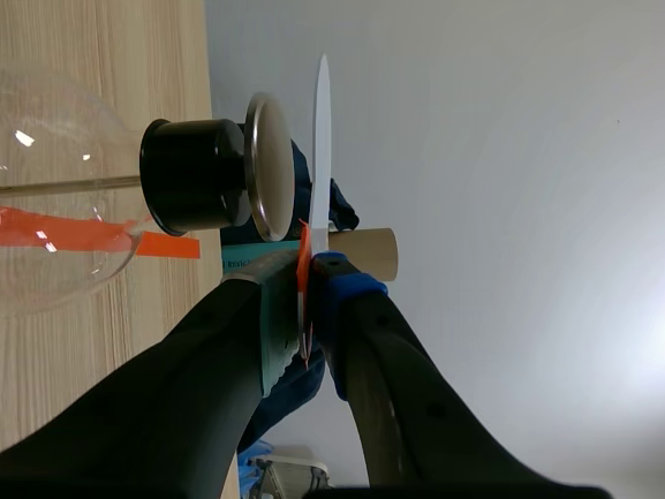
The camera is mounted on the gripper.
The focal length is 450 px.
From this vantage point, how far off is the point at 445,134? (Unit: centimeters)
103.7 cm
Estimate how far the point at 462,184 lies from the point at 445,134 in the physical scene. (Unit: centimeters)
14.6 cm
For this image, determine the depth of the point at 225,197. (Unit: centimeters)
14.1 cm
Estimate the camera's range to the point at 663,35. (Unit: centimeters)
87.6 cm
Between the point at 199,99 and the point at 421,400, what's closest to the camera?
the point at 421,400
